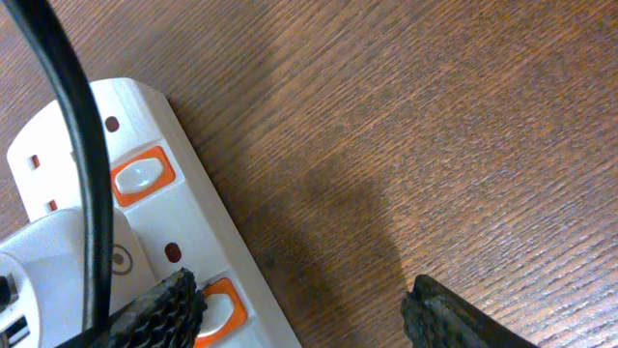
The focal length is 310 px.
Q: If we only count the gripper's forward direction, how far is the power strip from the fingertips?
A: 1.4 centimeters
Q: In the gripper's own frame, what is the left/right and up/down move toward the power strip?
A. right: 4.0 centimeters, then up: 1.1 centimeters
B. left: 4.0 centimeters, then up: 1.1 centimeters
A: B
